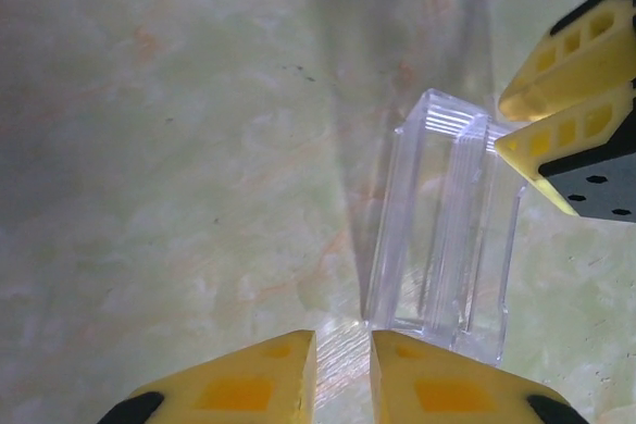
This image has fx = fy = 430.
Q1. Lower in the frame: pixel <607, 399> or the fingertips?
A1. pixel <607, 399>

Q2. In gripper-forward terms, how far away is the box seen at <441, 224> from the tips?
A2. 12.1 cm

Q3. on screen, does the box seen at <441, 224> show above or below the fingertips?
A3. above

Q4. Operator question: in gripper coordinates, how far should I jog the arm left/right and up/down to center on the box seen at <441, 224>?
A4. right: 5.1 cm, down: 5.3 cm

